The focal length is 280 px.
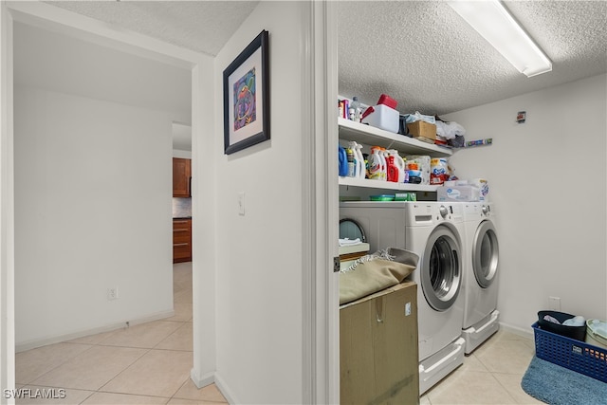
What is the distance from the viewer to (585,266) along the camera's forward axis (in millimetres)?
2213

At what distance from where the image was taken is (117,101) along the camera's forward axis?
2541mm

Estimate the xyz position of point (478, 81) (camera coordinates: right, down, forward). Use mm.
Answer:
(1405, -975, 2242)

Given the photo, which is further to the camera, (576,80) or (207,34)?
(576,80)

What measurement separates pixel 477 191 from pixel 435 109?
3.13ft

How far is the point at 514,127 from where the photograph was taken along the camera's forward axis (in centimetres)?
256

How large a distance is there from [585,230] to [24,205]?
4430 millimetres

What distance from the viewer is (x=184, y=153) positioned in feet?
18.9

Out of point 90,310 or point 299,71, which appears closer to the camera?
point 299,71

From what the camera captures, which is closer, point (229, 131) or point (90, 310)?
point (229, 131)

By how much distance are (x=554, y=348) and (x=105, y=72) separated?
3.79m

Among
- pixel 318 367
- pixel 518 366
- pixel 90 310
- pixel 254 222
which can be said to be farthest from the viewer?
pixel 90 310

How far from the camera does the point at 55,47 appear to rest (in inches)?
66.3

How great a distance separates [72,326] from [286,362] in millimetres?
2280

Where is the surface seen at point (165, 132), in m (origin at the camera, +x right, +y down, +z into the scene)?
(-1.39, -0.71, 2.81)

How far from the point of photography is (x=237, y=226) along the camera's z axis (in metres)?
1.52

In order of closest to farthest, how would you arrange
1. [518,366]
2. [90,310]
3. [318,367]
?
[318,367], [518,366], [90,310]

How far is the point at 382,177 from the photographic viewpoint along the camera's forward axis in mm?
2209

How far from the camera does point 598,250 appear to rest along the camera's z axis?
2.15 metres

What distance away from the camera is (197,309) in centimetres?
174

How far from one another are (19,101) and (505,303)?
176 inches

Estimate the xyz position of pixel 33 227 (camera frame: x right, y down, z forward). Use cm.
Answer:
(-216, 20, 223)

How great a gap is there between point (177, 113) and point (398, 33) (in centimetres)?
223
